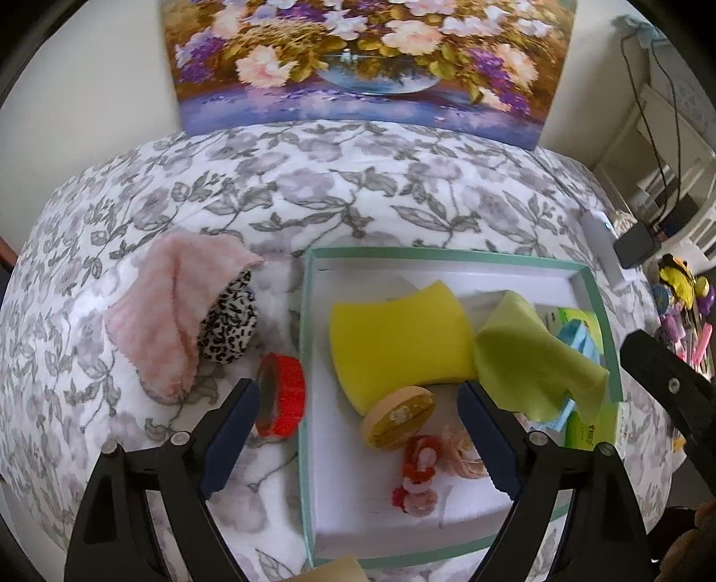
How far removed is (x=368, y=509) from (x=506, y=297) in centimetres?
20.0

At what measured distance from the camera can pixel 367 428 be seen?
0.483 feet

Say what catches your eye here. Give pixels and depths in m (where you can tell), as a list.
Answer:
- grey-and-white flower-print cloth (313, 188): 0.258 m
- red ribbed band (284, 394)
- black-and-white leopard-print scrunchie (228, 323): 0.180 m
- round tan powder puff (398, 417): 0.148 m
- yellow wavy-edged sponge (398, 336): 0.176 m
- lime-green soft cloth (533, 358): 0.146 m

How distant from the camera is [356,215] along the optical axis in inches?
10.13

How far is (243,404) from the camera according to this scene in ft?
0.307

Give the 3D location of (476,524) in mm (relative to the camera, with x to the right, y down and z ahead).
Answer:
(93, 169, 149)

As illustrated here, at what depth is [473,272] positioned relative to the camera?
23.3 centimetres

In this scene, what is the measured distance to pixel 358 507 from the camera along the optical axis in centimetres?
15.7

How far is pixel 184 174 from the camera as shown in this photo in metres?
0.285

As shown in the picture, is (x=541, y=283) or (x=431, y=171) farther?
(x=431, y=171)

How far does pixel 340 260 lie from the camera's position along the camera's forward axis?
0.217 m

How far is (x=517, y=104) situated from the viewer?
28.0 cm

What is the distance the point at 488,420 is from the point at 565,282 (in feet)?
0.832

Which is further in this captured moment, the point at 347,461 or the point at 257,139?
the point at 257,139

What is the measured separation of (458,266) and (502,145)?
0.957ft

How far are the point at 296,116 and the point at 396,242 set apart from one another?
0.879 ft

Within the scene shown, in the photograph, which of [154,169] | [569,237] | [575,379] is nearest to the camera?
[575,379]

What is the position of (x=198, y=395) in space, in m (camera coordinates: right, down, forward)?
(-0.125, 0.069, 0.184)
